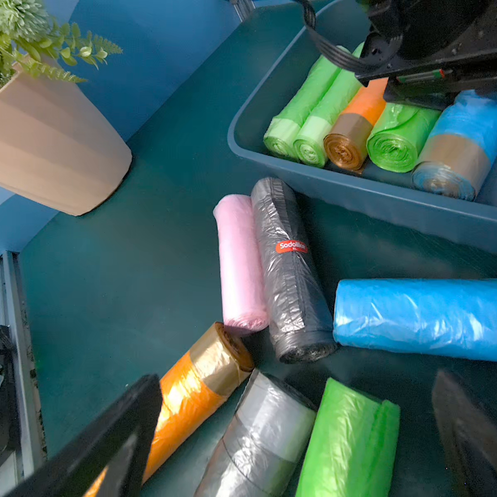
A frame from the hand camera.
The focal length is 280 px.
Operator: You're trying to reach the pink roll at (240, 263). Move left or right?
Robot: left
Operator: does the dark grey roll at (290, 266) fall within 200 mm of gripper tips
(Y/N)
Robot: Y
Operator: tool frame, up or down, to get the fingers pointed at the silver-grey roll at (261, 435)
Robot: down
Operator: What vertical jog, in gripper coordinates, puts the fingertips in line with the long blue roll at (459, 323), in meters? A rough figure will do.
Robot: 0.02 m down
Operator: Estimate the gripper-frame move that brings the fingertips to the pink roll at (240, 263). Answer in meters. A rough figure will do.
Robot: 0.05 m left / 0.04 m down / 0.15 m forward
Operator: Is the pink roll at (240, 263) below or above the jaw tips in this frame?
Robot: above
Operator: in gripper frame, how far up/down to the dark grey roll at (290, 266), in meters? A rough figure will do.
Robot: 0.03 m down
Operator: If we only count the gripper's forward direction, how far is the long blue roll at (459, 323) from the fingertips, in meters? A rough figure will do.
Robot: 0.06 m
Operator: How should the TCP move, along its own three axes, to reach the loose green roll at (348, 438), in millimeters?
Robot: 30 mm right / 69 mm down / 28 mm forward
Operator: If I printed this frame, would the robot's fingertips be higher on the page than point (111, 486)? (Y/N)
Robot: Y
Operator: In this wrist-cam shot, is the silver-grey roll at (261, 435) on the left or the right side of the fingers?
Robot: left
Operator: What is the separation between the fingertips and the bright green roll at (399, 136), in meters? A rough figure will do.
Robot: 0.20 m
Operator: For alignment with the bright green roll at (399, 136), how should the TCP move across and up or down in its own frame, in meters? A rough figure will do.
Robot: 0.09 m right / 0.06 m up
